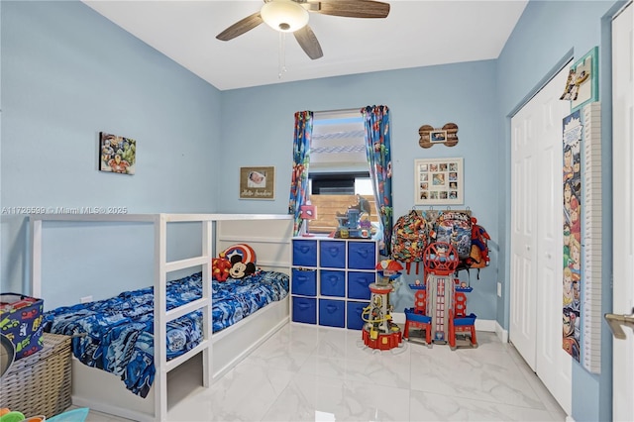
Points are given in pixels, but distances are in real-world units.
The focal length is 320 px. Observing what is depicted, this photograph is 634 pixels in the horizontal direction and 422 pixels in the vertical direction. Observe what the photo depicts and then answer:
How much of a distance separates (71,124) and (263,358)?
7.15 feet

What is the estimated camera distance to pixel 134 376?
5.45ft

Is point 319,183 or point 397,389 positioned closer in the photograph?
point 397,389

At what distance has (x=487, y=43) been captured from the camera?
2754 mm

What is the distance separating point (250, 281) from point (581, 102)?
8.90ft

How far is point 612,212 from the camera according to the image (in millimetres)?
1349

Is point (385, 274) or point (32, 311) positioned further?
point (385, 274)

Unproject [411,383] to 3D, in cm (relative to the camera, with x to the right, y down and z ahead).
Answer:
(62, 113, 208)

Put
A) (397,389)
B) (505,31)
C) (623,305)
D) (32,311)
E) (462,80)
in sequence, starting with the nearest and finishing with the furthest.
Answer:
1. (623,305)
2. (32,311)
3. (397,389)
4. (505,31)
5. (462,80)

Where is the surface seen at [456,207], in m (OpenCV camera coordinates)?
(1.37, -0.03, 3.12)

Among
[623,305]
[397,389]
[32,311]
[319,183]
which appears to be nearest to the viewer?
[623,305]

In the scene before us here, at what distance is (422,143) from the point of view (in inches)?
127

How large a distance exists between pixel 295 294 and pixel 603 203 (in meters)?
2.54

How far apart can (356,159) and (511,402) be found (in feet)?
8.11

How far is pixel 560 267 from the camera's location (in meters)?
1.80

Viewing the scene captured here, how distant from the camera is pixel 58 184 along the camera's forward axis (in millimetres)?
2166

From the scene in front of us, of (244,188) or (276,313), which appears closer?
(276,313)

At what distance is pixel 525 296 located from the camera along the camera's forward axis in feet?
7.70

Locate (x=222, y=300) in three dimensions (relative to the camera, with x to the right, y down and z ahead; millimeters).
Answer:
(-711, 674, 2395)

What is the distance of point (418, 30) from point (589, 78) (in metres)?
1.48

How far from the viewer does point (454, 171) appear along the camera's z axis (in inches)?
123

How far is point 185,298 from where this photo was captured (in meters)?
2.44

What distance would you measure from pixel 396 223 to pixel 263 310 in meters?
1.49
